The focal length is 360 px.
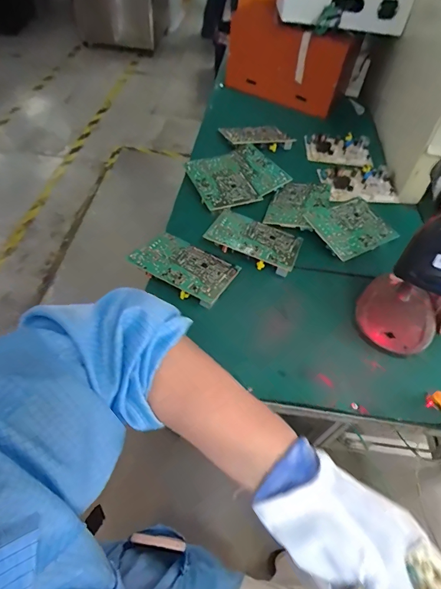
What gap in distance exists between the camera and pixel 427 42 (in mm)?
749

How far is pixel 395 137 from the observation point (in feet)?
2.789

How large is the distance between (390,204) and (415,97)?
1.077 feet

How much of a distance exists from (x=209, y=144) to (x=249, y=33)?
11.54 inches

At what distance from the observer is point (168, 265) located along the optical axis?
1.674 feet

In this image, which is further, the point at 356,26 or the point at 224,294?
the point at 356,26

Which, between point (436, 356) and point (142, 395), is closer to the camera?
point (142, 395)

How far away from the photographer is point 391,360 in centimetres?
46.9

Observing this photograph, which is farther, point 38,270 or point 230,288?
point 38,270

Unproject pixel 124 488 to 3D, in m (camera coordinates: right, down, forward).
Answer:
(-0.305, 0.619, 1.159)

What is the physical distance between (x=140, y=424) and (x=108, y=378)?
0.052 meters

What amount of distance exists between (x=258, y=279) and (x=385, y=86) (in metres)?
0.656

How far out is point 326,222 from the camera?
22.72 inches

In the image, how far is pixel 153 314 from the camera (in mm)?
303

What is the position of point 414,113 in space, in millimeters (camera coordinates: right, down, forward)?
(432, -403, 809)

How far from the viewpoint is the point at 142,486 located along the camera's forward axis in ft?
3.795

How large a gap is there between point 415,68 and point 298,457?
0.890 meters

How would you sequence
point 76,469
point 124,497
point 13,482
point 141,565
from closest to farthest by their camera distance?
point 13,482 → point 76,469 → point 141,565 → point 124,497

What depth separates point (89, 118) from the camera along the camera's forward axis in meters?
2.345

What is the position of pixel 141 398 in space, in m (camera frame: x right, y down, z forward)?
(-0.064, 0.084, 0.294)

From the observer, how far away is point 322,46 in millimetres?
775

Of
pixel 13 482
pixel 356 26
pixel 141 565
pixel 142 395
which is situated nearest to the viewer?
pixel 13 482

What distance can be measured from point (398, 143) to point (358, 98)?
0.199 m
